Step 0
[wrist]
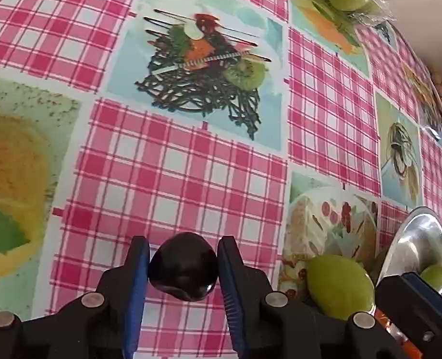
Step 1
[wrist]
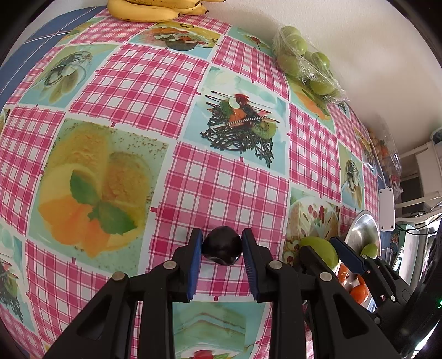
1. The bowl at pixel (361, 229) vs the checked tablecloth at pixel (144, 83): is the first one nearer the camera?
No
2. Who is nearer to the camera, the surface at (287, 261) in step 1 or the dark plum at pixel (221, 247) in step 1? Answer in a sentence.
It's the dark plum at pixel (221, 247) in step 1.
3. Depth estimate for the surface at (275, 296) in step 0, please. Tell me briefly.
8.6cm.
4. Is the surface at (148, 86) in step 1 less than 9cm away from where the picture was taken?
No
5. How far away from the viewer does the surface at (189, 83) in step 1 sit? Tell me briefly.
Roughly 15.8cm from the viewpoint.
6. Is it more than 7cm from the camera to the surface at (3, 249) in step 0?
Yes
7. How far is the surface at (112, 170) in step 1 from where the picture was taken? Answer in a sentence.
It's about 11.6cm away.
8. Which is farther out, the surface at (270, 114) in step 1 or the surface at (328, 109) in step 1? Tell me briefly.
The surface at (328, 109) in step 1.
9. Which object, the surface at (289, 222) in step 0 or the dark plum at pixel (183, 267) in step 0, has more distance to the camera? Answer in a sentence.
My answer is the surface at (289, 222) in step 0.
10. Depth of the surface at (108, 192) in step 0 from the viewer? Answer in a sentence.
It's 13.3cm away.
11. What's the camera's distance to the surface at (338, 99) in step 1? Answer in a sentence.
Its depth is about 24.8cm.
